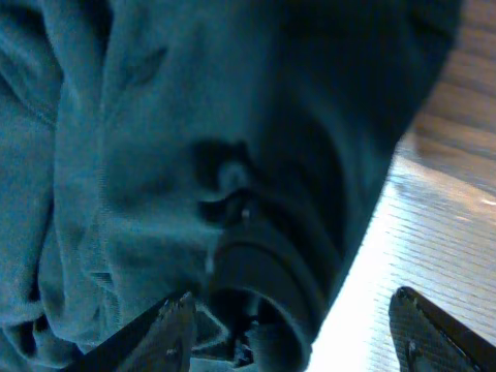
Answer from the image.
Should the hand be moved left or right to match up with the fabric at (152, 107)?
left
To aim the TCP right at the fabric at (152, 107), is that up or down in the image?
up
